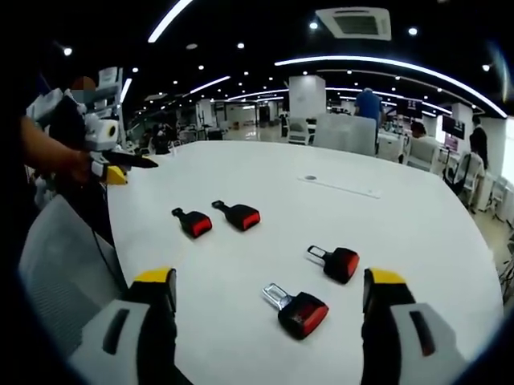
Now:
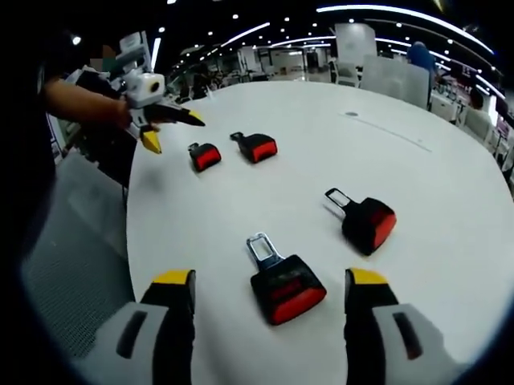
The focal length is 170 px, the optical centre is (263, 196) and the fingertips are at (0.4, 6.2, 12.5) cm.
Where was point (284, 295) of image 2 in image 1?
[305, 316]
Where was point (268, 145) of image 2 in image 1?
[254, 216]
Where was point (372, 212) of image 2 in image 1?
[342, 256]
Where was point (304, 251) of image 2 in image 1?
[303, 290]
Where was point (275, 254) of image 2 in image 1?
[287, 295]
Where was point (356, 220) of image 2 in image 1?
[333, 264]
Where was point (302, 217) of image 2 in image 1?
[294, 268]
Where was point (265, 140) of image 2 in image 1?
[251, 211]
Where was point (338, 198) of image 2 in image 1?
[317, 252]
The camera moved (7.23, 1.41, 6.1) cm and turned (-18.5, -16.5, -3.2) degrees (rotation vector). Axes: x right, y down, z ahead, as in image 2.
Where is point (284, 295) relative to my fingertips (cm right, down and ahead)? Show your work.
In image 1: (305, 316)
Lens distortion: too large to triangulate
Depth by eye: about 10.5 cm
Right of the camera: about 1.5 cm
Down from the camera: about 7.0 cm
From the fingertips = (right, down, depth) - fingertips = (1.5, 7.0, 10.5) - (0.4, 6.2, 12.5) = (1.1, 0.8, -2.0) cm
Between the fingers? yes
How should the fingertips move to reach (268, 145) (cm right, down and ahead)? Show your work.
In image 1: (254, 216)
Lens distortion: small
Without the rotation = (254, 216) rotated by (18.5, 16.5, 3.2) degrees = (305, 161)
Disparity in x = 305 - 268 = 37 px
Pixels from centre = 305 - 263 = 42 px
Depth = (focal length * move right - pixels from centre * move ahead) / disparity = (170 * 7.23 - 42 * 6.1) / 37 = (1229.1 - 256.2) / 37 = 972.9 / 37 = 26.3 cm
Right of the camera: about 0.8 cm
Down from the camera: about -8.1 cm
From the fingertips = (right, down, depth) - fingertips = (0.8, -8.1, 26.3) - (0.4, 6.2, 12.5) = (0.4, -14.3, 13.8) cm
Between the fingers? no
